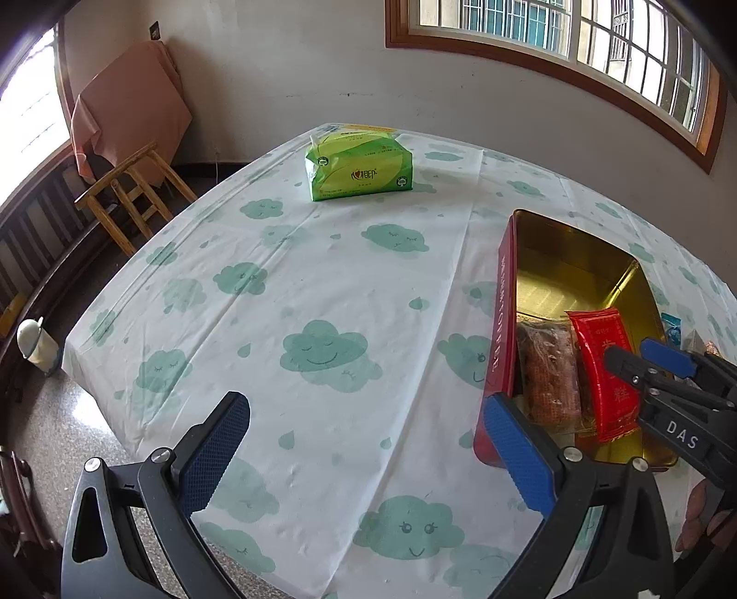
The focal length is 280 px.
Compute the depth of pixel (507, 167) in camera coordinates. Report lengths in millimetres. 421 mm
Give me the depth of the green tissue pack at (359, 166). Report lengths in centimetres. 31.6 cm
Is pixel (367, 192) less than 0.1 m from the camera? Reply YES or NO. NO
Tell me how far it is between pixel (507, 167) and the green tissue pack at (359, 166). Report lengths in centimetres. 29.8 cm
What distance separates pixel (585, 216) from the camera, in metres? 0.338 m
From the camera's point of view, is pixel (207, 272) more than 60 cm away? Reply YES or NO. NO
